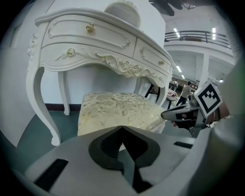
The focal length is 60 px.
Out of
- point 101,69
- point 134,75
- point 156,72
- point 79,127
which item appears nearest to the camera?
point 79,127

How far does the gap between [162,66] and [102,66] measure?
1.782 ft

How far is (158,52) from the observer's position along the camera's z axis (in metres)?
0.264

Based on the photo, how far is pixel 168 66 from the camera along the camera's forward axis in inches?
12.99

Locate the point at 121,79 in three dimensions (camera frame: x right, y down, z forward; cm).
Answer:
(-1.8, -23.6, 71.5)

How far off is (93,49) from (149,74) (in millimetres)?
306

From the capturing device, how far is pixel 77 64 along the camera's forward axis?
0.480 ft

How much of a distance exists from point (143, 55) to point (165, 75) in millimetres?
247

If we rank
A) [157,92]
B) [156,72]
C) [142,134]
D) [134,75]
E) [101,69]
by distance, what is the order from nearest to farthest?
1. [142,134]
2. [134,75]
3. [156,72]
4. [101,69]
5. [157,92]

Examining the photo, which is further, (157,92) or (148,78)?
(157,92)

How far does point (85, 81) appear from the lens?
1.780 ft

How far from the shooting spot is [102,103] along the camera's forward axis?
16.1cm

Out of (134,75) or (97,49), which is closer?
(97,49)

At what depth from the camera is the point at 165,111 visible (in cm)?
18.4

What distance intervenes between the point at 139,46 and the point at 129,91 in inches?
26.21

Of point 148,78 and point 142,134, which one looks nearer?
point 142,134

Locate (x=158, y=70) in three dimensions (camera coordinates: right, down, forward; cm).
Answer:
(23.1, -17.9, 31.9)

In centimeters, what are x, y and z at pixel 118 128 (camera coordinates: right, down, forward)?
(-0.6, 5.3, 9.3)

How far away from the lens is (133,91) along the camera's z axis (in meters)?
0.913

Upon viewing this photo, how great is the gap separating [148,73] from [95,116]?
0.334 meters

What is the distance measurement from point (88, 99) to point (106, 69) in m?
0.521

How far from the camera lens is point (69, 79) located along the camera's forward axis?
453mm

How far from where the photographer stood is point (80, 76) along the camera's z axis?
1.614 ft
